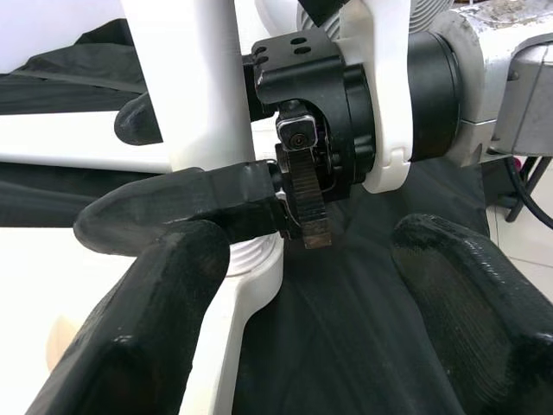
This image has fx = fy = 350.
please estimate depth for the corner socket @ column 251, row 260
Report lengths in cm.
approximately 18.1 centimetres
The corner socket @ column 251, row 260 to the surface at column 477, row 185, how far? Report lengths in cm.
approximately 20.0 centimetres
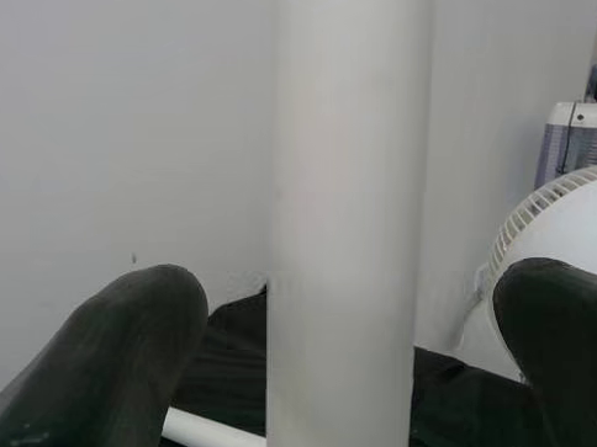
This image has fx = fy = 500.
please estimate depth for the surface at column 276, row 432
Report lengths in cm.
approximately 9.6 centimetres
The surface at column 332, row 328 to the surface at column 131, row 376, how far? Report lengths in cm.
approximately 3.9 centimetres
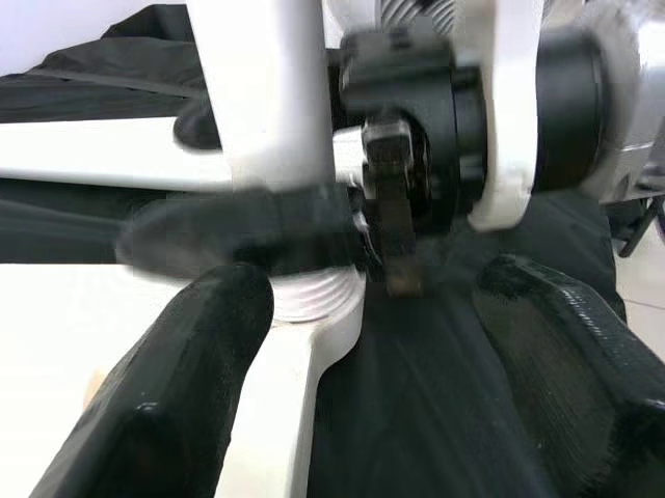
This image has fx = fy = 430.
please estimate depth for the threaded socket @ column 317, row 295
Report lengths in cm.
approximately 17.4 centimetres
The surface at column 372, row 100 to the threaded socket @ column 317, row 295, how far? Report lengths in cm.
approximately 9.0 centimetres
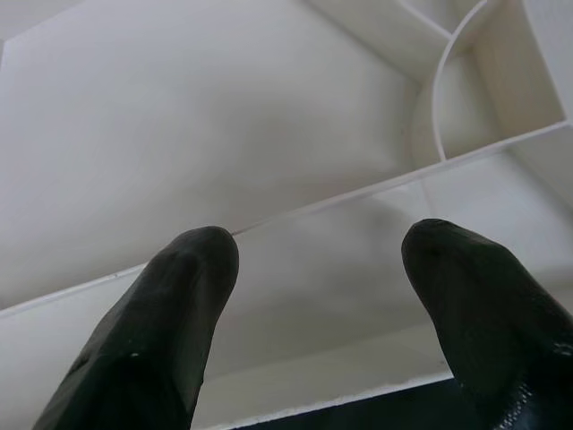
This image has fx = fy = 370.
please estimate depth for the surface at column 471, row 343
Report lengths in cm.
approximately 6.9 centimetres
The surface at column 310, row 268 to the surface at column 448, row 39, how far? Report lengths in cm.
approximately 8.5 centimetres
